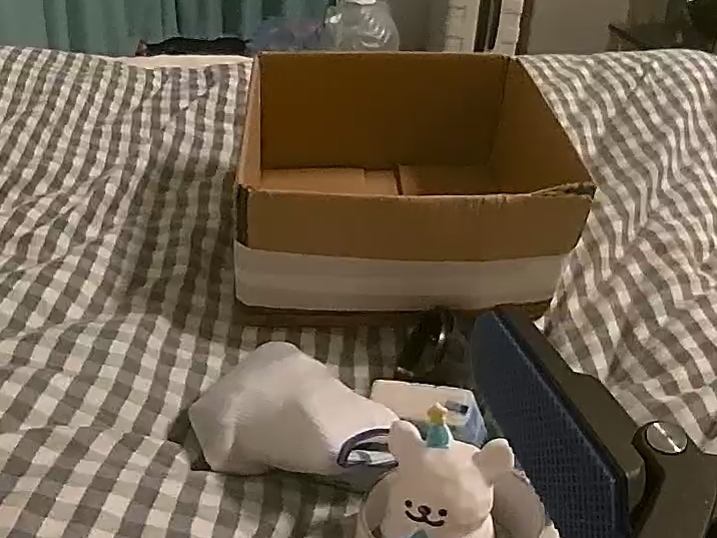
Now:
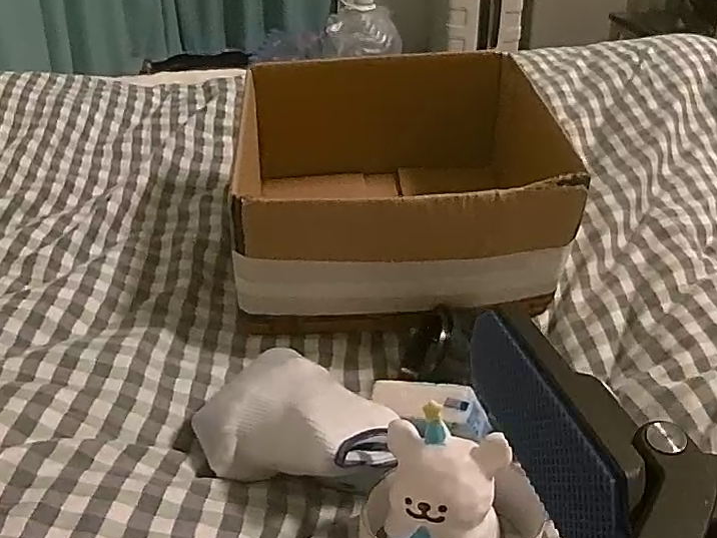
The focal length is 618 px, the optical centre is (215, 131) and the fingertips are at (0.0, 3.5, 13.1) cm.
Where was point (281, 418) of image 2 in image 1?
[280, 413]
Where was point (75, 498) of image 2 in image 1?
[70, 488]
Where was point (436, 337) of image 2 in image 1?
[434, 337]
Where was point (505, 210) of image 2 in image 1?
[508, 215]
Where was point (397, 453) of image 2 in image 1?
[397, 454]
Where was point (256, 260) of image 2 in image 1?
[258, 252]
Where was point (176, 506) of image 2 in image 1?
[172, 499]
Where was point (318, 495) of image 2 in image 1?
[313, 491]
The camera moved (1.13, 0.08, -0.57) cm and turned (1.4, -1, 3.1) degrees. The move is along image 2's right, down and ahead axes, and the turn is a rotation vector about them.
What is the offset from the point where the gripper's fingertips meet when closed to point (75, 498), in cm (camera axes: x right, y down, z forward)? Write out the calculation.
Same point in image 1: (70, 488)
Lens distortion: too large to triangulate
Depth by eye ~ 22.0 cm
Right of the camera ~ -5.8 cm
Down from the camera ~ 15.3 cm
From the fingertips = (right, down, depth) - fingertips = (-5.8, 15.3, 22.0) - (0.0, 3.5, 13.1) = (-5.8, 11.8, 8.9) cm
Is that point where the fingertips would close? no
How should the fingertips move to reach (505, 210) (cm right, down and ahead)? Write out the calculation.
Same point in image 1: (508, 215)
Lens distortion: too large to triangulate
Depth by eye ~ 32.1 cm
Right of the camera ~ 16.5 cm
Down from the camera ~ 4.5 cm
From the fingertips = (right, down, depth) - fingertips = (16.5, 4.5, 32.1) - (0.0, 3.5, 13.1) = (16.5, 1.0, 19.0) cm
Is that point where the fingertips would close? no
